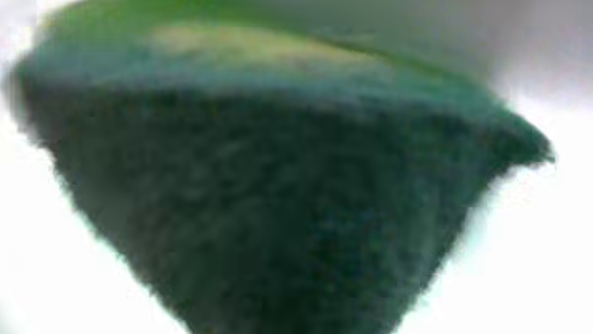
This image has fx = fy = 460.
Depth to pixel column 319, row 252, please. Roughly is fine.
around 7 cm
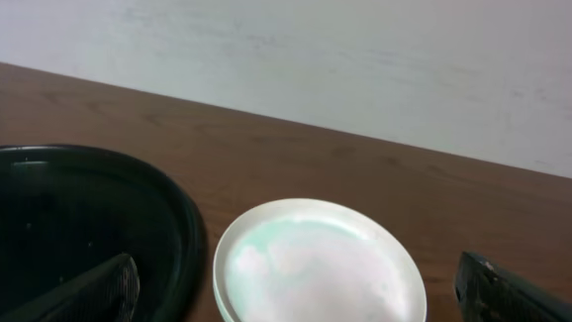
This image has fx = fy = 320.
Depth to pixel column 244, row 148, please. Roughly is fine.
around 52 cm
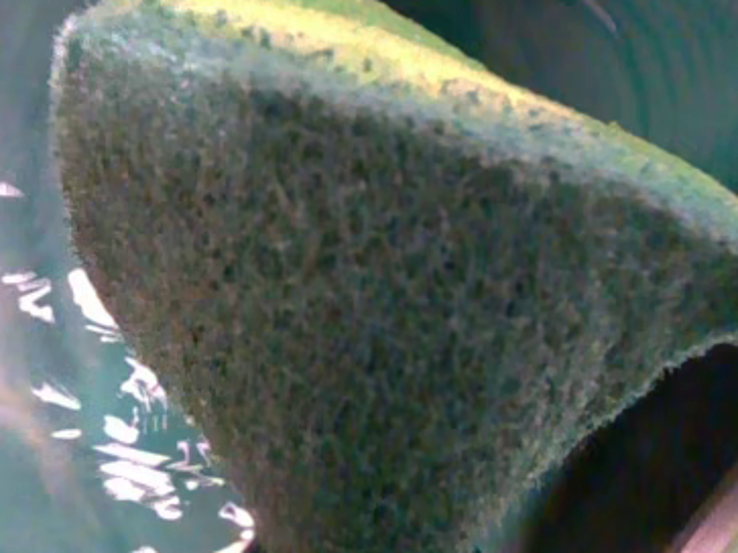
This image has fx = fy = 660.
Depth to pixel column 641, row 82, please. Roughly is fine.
around 13 cm
